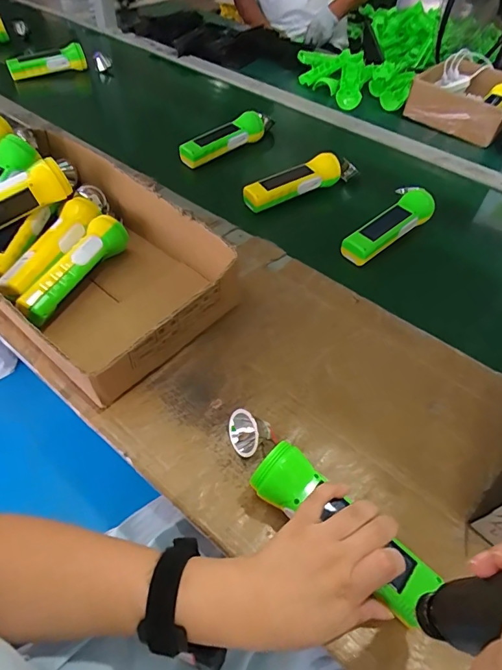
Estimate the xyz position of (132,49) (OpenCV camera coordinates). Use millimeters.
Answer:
(-304, -731, 1064)

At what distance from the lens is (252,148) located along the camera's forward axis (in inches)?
32.41

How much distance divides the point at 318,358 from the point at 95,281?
298mm

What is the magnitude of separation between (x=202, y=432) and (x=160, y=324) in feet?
0.378

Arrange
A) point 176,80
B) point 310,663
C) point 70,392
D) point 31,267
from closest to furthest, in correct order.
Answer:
point 310,663 < point 70,392 < point 31,267 < point 176,80

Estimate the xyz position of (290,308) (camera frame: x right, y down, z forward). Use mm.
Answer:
(50, -33, 516)

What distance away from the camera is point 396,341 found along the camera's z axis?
494 millimetres

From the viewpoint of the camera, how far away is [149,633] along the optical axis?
0.942ft

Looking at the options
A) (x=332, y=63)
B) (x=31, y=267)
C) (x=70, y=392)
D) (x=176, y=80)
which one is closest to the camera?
(x=70, y=392)

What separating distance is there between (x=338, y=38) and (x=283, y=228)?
1.207m

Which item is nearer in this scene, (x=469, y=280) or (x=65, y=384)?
(x=65, y=384)

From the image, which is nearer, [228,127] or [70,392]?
[70,392]

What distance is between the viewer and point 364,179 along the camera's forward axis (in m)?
0.883

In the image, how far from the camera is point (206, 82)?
1.103 meters

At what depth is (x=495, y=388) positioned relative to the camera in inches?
18.02

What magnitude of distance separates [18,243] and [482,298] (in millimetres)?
985

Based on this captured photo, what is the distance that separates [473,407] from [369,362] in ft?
0.382

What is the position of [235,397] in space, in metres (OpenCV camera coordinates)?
(-0.016, 0.066, 0.439)

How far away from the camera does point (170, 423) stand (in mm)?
421

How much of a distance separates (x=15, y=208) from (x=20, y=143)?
0.100 m

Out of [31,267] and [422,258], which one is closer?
[31,267]

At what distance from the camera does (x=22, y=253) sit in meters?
0.510

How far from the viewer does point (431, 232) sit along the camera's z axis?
95.4cm
